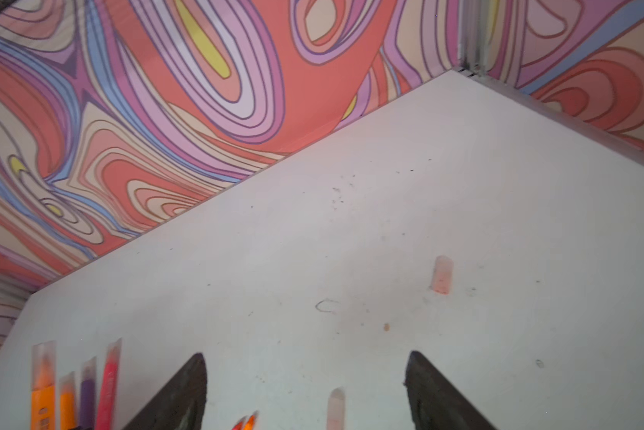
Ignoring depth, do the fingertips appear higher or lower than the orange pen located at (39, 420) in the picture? higher
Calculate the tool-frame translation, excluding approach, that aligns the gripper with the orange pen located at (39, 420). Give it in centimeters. left 29.8; down 23.8
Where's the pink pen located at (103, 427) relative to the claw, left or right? left
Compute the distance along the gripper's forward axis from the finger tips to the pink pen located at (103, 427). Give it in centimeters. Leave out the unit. 12.9
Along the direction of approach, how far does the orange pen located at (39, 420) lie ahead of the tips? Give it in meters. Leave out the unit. 0.107
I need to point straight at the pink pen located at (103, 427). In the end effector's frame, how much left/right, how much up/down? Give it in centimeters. left 25.9; down 29.6
